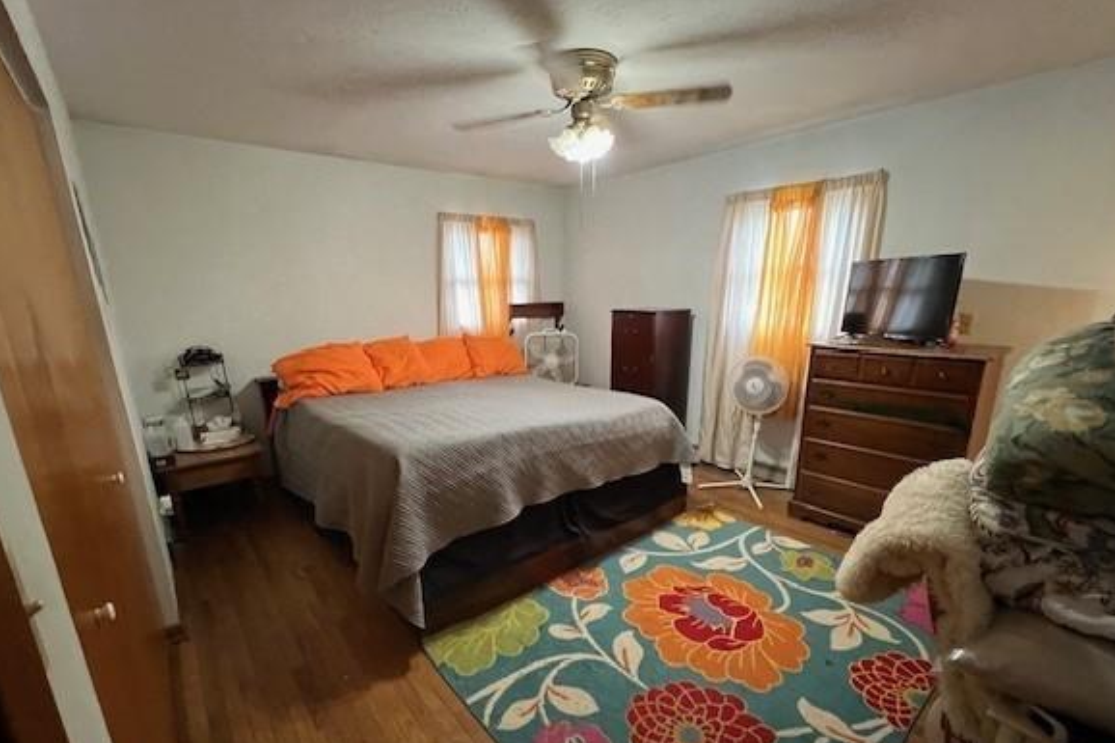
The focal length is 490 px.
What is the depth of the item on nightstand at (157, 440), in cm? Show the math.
Edge pixels: (158, 416), (158, 458)
Actual span: about 24.1 cm
Span in the image = 458 - 416 = 42 px
Distance = focal length * actual span / span in the image = 490 * 24.1 / 42 = 281.2 cm
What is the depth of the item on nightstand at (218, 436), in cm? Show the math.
Edge pixels: (199, 441), (243, 436)
Actual span: about 27.0 cm
Span in the image = sqrt((243 - 199)^2 + (441 - 436)^2) = 44 px
Distance = focal length * actual span / span in the image = 490 * 27.0 / 44 = 300.7 cm
